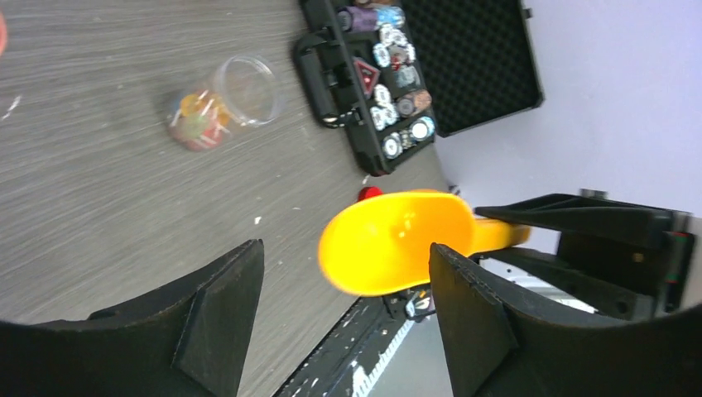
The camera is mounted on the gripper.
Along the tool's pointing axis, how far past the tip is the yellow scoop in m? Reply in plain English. 0.041 m more.
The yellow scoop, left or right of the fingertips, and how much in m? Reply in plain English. 0.019 m right to line up with the yellow scoop.
